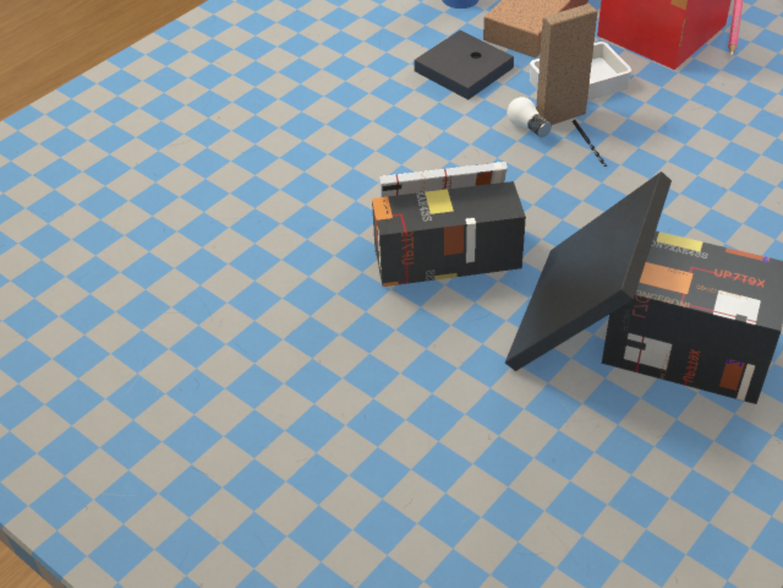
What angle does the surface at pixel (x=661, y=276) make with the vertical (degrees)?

90

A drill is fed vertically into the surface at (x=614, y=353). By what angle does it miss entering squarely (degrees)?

90

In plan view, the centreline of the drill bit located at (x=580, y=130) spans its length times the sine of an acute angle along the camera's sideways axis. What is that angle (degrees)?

16

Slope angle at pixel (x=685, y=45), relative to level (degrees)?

89

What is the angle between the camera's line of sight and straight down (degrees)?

43

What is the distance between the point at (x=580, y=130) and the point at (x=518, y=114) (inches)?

2

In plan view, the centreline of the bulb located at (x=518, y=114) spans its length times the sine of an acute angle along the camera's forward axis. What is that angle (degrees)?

55

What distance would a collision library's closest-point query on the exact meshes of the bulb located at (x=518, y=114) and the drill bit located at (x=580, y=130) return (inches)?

1

